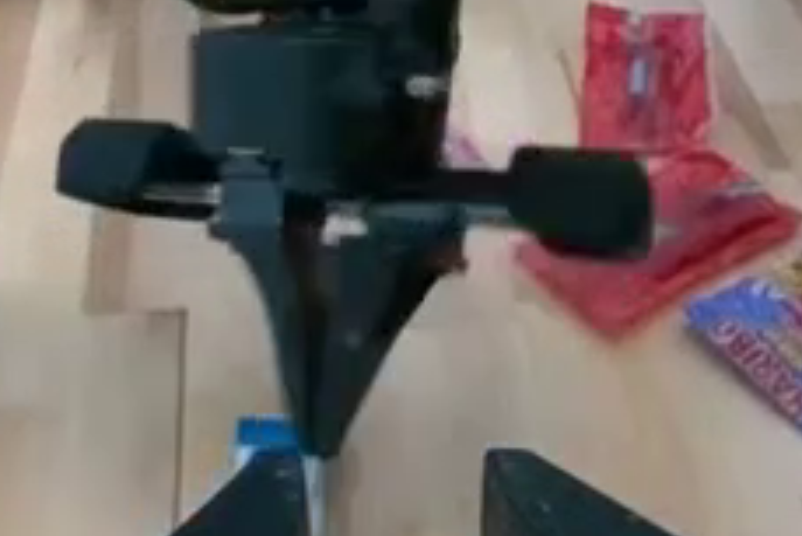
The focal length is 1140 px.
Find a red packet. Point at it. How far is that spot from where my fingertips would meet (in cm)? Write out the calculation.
Where the fingertips would meet: pixel (399, 497), depth ≈ 11.0 cm
Red packet: pixel (646, 78), depth ≈ 53.9 cm
Ahead = object depth - fingertip depth = 53.9 - 11.0 = 42.9 cm
Right of the fingertips ≈ 15.7 cm
Down from the fingertips ≈ -12.3 cm
Straight-line distance = √(ahead² + right² + down²) = √(42.9² + 15.7² + (-12.3)²) = 47.3 cm
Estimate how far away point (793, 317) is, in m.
0.428
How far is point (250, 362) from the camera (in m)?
0.436
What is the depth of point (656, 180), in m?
0.489
